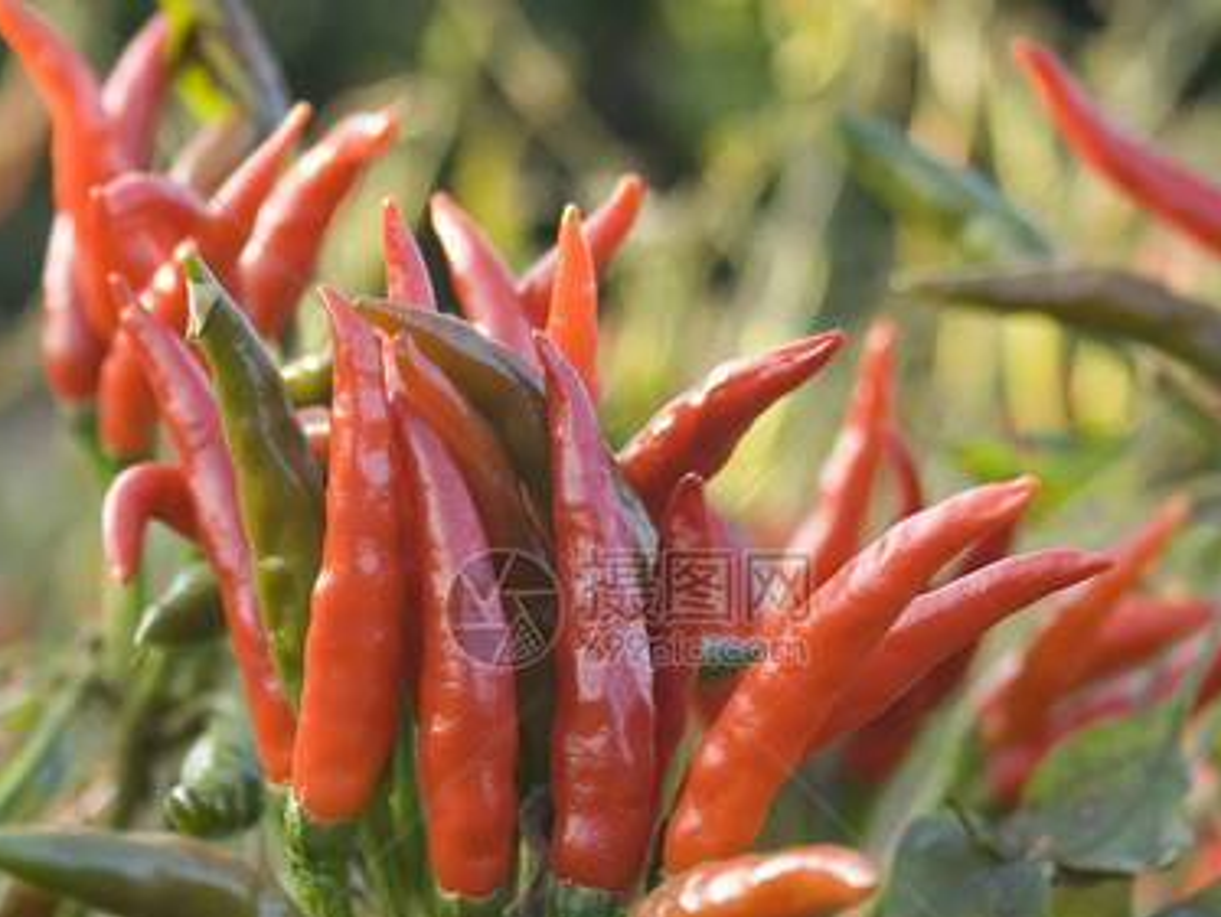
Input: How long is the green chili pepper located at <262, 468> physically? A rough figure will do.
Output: 2 inches, roughly.
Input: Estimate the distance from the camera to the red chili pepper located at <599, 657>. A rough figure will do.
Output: Its depth is about 12 inches.
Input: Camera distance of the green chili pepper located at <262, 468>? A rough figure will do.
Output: It's roughly 12 inches from the lens.
